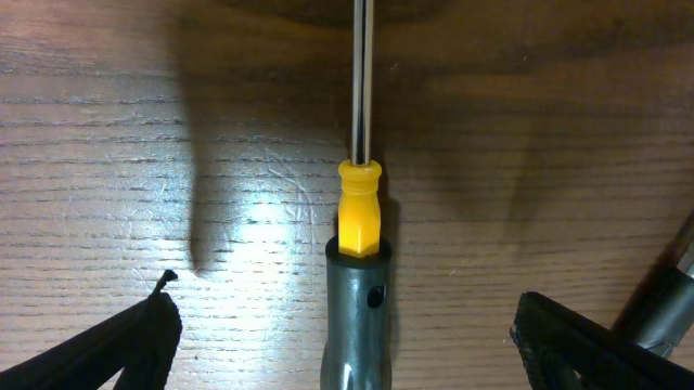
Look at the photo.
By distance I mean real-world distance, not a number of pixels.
Q: How far would I have to move to get from point (598, 260) to point (77, 74) in a straight line? Use a full sentence.
A: The distance from point (598, 260) to point (77, 74) is 15.6 centimeters.
Q: Depth ordering question: point (403, 82) in front of point (598, 260) relative to the camera? (yes/no)
A: Yes
Q: the depth at point (300, 28)? Use a full sentence.
A: Point (300, 28) has a depth from the camera of 8.0 centimeters.
Q: Guess how far point (337, 287) is from the lens. Use a full sentence.
A: The depth of point (337, 287) is 9.2 centimeters.
